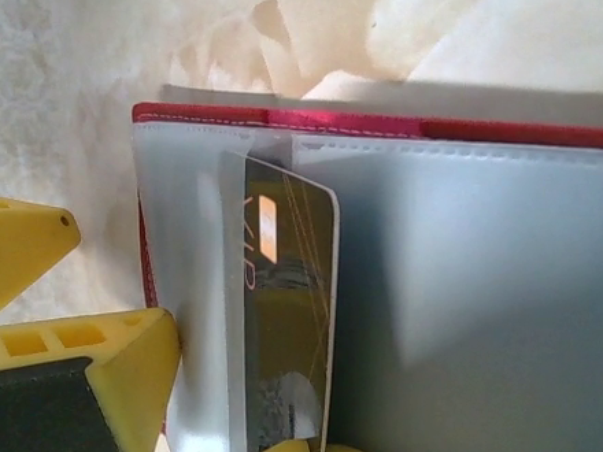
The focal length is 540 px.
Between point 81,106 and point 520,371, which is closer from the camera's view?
point 520,371

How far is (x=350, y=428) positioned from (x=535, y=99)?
0.194 feet

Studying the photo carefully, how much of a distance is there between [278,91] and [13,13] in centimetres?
24.8

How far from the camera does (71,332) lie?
124 millimetres

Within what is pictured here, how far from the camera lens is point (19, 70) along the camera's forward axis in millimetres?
296

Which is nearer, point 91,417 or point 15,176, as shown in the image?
point 91,417

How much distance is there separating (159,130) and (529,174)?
0.10m

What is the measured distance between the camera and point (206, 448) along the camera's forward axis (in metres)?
0.14

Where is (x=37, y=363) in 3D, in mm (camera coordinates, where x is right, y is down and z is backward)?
(-53, 28, -108)

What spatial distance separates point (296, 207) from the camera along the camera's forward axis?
0.303 ft

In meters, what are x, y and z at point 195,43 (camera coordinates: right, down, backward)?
(-0.027, -0.046, -0.140)

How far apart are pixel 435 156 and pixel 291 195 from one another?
0.098 feet

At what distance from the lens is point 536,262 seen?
0.202ft

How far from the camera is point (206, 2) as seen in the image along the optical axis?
13.3cm

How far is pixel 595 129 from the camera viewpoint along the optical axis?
6.2cm

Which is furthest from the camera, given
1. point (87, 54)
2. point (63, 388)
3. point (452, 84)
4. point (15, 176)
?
point (15, 176)

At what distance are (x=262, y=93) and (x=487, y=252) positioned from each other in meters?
0.07

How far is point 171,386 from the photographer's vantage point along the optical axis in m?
0.14

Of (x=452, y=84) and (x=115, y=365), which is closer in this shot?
(x=452, y=84)

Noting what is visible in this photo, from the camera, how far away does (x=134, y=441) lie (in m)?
0.12

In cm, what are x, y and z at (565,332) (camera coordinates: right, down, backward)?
(3.0, 1.2, -6.0)

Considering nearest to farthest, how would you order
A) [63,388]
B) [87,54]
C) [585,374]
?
[585,374] < [63,388] < [87,54]

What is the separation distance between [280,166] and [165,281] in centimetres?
6.3
